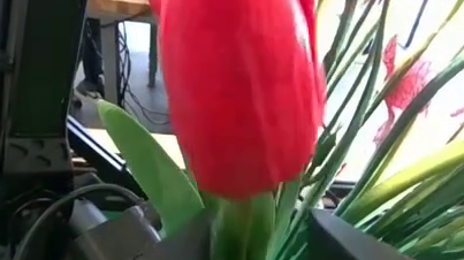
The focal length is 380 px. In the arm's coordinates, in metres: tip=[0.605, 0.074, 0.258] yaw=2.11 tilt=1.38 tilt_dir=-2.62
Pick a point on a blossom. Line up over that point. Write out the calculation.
Blossom: at (241, 69)
Going straight down, the gripper lands at: (269, 230)
Gap right in the image ≈ -0.015 m
Gap up in the image ≈ -0.004 m
Image right, in the arm's axes = (cos(yaw), sin(yaw)) = (cos(2.11), sin(2.11)) = (-0.513, 0.858)
Image up, in the arm's axes = (-sin(yaw), cos(yaw)) = (-0.858, -0.513)
Move = gap right × image right + gap up × image up = -0.015 × (-0.513, 0.858) + (-0.004) × (-0.858, -0.513) = (0.011, -0.011) m
New position = tip + move = (0.605, 0.074) + (0.011, -0.011) = (0.616, 0.063) m
Distance to move = √(0.011² + (-0.011)²) = 0.016 m
Already lined up (within 0.02 m)? 0.016 < 0.02, so yes
